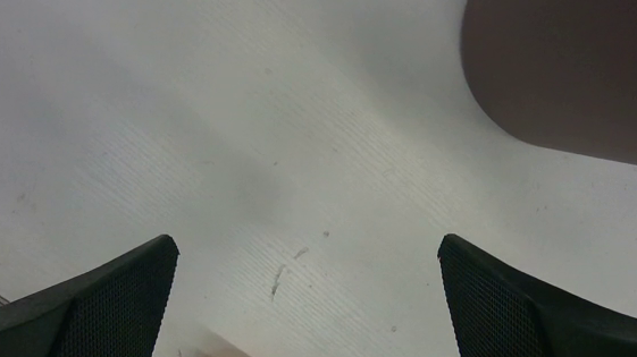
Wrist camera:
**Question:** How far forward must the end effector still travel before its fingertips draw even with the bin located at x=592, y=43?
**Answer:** Approx. 8.3cm.

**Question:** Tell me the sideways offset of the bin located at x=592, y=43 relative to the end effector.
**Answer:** Right 11.7cm.

